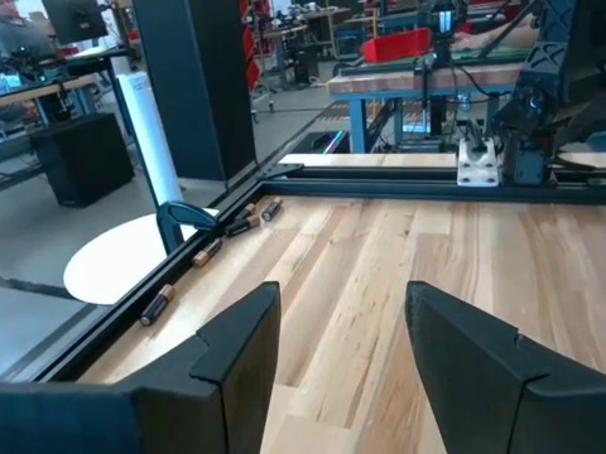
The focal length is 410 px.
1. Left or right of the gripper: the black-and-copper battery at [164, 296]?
Aligning the TCP with the black-and-copper battery at [164, 296] requires a shift to the left.
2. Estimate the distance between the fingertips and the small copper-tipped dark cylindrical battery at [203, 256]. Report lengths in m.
The small copper-tipped dark cylindrical battery at [203, 256] sits 0.384 m from the gripper's fingertips.
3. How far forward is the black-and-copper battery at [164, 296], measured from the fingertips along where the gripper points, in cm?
To be level with the black-and-copper battery at [164, 296], the gripper must still advance 26.3 cm.
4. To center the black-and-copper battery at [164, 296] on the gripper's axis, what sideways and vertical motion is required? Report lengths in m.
In the tool frame, pointing the fingers straight at the black-and-copper battery at [164, 296] calls for a shift of 0.158 m left and 0.146 m down.
